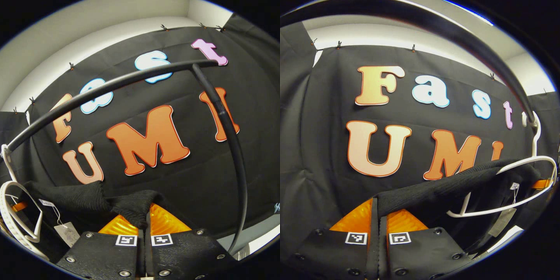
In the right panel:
The point at (380, 57) sits 67 centimetres from the camera.
In terms of distance to the camera, between the point at (364, 201) and the point at (374, 208) the larger belongs to the point at (364, 201).
Of the point at (341, 62) and the point at (304, 141), the one sitting further away is the point at (341, 62).
The camera is separated from the point at (285, 74) by 24 centimetres.
